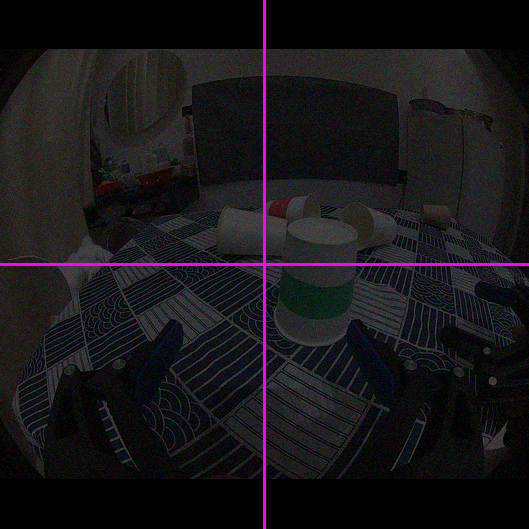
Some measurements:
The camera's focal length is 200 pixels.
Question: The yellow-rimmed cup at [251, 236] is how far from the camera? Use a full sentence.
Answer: The photo places the yellow-rimmed cup at [251, 236] at a depth of 268 millimetres.

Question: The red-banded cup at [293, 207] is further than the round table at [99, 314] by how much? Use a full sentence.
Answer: Seen from the camera, the red-banded cup at [293, 207] lies further off than the round table at [99, 314] by about 136 millimetres.

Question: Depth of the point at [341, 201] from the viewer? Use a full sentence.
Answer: The distance from the camera to the point at [341, 201] is 1069 millimetres.

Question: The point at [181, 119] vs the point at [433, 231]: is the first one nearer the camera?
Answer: Nope.

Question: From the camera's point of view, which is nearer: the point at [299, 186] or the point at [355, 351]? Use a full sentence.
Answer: When the point at [299, 186] and the point at [355, 351] are compared by distance to the camera, the closer is the point at [355, 351].

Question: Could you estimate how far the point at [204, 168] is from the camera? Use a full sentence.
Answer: The camera is separated from the point at [204, 168] by 993 millimetres.

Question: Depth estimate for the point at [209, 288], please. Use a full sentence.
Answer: The depth of the point at [209, 288] is 236 millimetres.

